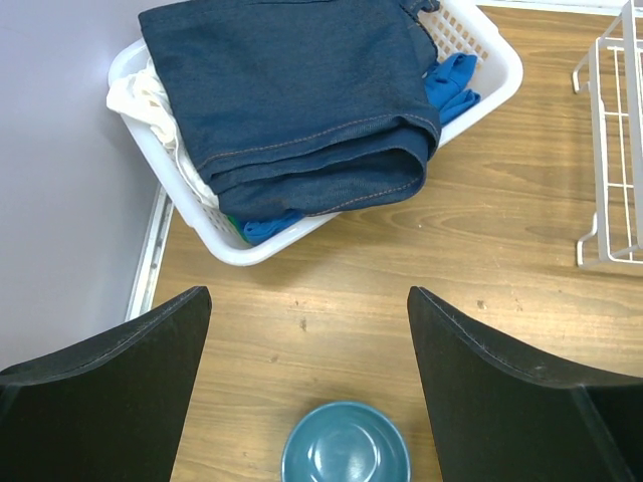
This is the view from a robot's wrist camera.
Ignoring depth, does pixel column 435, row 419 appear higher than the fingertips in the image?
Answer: No
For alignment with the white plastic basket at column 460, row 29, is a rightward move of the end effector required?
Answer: Yes
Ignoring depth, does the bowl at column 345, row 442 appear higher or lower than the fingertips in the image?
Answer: Lower
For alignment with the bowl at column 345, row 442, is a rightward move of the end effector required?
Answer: Yes
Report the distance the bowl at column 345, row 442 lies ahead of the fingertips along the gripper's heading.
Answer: 0.018 m
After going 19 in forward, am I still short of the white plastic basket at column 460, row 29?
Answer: No
